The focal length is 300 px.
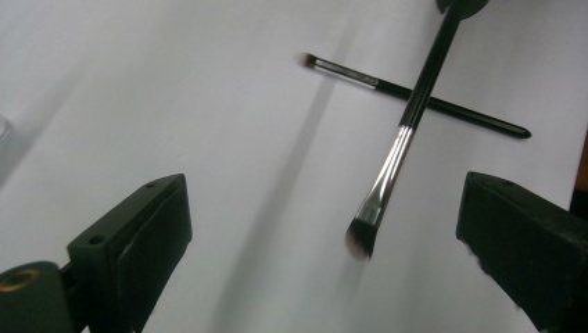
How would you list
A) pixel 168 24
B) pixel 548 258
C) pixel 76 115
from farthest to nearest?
1. pixel 168 24
2. pixel 76 115
3. pixel 548 258

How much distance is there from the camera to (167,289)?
0.514 ft

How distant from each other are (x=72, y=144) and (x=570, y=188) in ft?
0.988

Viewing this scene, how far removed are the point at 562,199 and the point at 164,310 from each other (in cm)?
23.9

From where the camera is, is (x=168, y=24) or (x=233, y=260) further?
(x=168, y=24)

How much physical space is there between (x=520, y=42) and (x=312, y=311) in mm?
232

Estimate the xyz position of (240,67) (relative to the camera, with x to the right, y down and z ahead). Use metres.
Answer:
(-0.035, -0.064, 0.195)

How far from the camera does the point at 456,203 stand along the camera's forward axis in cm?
17.9

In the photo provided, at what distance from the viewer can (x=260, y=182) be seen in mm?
175

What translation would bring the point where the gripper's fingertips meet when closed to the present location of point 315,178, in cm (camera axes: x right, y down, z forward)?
(0.3, -0.1, 6.4)

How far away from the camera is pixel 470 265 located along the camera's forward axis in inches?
6.68

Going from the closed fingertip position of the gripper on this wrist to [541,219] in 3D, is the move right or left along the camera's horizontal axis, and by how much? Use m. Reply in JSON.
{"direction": "right", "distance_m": 0.046}

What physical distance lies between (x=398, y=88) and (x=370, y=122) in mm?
29

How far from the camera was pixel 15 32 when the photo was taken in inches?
7.51

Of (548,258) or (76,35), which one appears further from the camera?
(76,35)

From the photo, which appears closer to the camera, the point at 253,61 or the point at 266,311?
the point at 266,311

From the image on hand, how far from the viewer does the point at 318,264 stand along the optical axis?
0.541 feet

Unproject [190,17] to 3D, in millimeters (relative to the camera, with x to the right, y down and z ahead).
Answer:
(-70, -101, 202)

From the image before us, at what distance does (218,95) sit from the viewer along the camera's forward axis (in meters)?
0.188

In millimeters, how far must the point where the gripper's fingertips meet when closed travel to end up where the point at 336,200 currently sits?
65

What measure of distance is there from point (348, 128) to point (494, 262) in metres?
0.121

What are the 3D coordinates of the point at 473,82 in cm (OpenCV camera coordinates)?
(12.1, -5.7, 20.2)

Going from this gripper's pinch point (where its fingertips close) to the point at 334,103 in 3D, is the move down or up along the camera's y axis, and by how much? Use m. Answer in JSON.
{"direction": "up", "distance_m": 0.048}

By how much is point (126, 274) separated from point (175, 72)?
0.158 meters

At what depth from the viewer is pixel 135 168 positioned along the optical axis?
17.3 cm

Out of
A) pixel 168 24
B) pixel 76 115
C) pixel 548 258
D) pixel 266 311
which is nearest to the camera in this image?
pixel 548 258

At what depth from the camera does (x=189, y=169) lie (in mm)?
174
